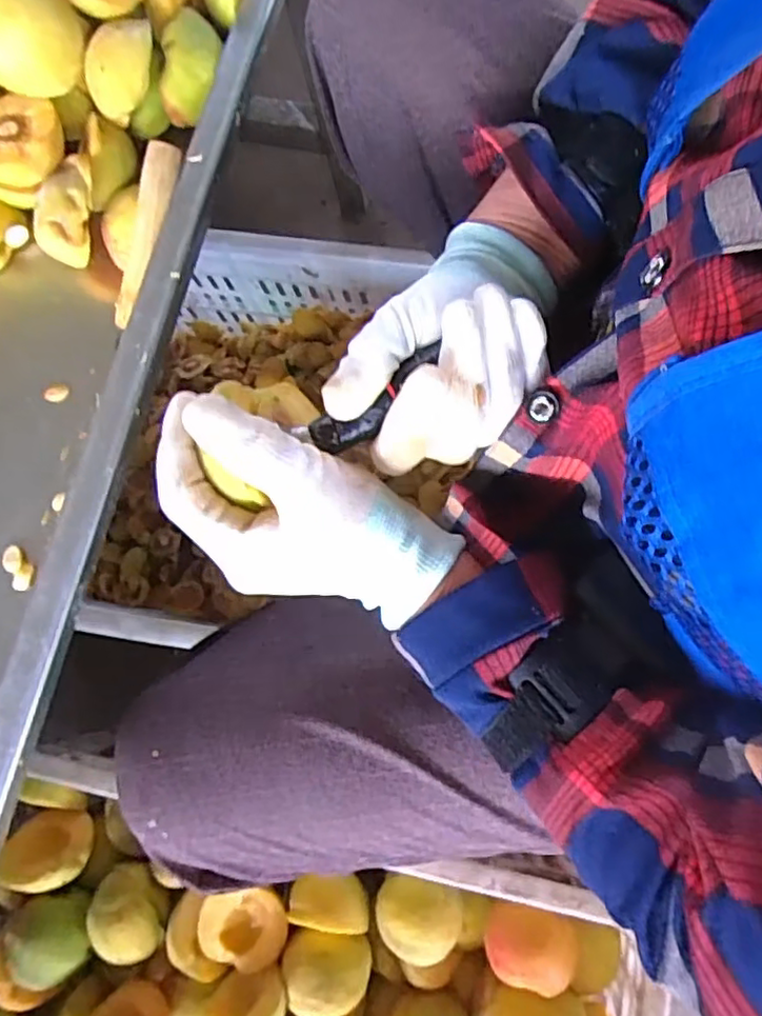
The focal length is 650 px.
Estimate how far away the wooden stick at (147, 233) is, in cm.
40.5
